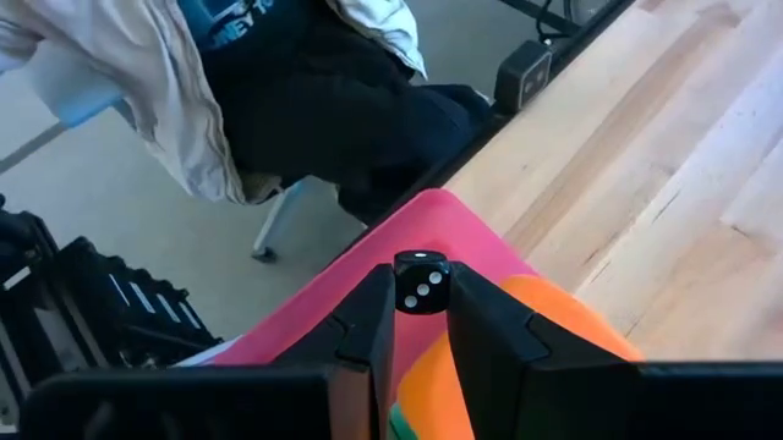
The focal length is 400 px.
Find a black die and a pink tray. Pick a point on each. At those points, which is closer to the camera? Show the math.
Black die: pixel (422, 268), depth ≈ 10.5 cm
Pink tray: pixel (433, 225), depth ≈ 30.0 cm
Depths: 10.5 < 30.0
Answer: black die
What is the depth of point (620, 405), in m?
0.038
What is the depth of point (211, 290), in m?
1.251
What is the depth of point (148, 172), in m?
1.498
